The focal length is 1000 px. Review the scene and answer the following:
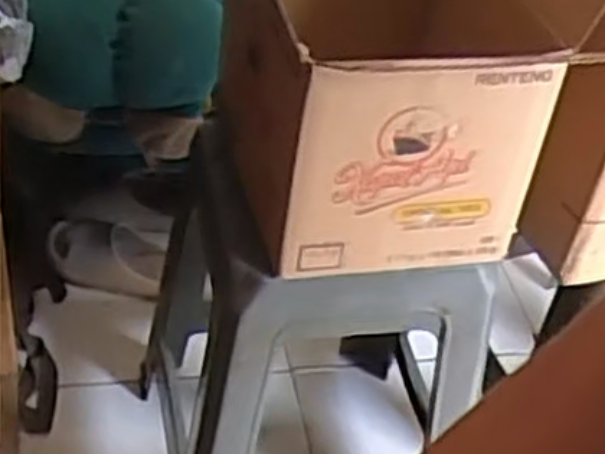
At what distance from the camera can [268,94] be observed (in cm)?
87.2

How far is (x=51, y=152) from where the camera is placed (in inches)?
56.35

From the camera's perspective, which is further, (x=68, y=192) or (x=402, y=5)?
(x=68, y=192)

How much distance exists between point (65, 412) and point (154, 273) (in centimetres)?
25.7

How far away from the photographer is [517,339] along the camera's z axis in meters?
1.551

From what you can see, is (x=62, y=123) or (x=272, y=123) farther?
(x=62, y=123)

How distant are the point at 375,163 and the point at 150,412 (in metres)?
0.639

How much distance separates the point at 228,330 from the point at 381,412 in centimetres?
53.4

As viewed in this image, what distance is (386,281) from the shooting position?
923 mm

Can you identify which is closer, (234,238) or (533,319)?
(234,238)

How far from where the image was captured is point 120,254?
4.876 ft

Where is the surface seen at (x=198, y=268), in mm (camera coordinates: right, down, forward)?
(-139, 55, 1326)

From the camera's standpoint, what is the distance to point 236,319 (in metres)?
0.931

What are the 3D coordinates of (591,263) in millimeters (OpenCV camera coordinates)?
(274, 34, 965)

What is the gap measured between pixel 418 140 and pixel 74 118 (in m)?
0.629

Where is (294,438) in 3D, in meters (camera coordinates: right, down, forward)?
(-0.011, 0.289, 1.382)

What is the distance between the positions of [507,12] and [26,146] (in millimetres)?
722

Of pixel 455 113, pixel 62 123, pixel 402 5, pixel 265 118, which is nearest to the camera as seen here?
pixel 455 113

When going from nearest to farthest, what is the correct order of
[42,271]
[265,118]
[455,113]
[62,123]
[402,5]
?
[455,113] → [265,118] → [402,5] → [62,123] → [42,271]

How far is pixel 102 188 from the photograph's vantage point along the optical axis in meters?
1.505

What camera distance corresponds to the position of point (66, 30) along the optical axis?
3.977ft

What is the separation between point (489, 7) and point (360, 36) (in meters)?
0.135

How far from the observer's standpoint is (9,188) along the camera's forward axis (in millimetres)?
1445
